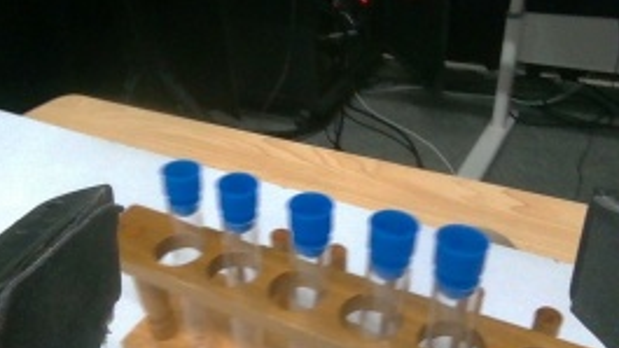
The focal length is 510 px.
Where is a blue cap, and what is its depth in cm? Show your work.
Pixel: (461, 239)
Endpoints: (456, 298), (464, 228)
Size in the image = √((464 - 456)² + (298 - 228)²) = 70 px
Real size ≈ 2.2 cm
Depth = focal length · real size / size in the image = 510 · 2.2 / 70 = 16.0 cm
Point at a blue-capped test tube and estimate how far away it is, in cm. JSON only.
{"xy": [309, 206], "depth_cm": 17.8}
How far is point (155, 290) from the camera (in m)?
0.25
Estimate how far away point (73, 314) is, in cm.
7.5
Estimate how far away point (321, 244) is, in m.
0.18
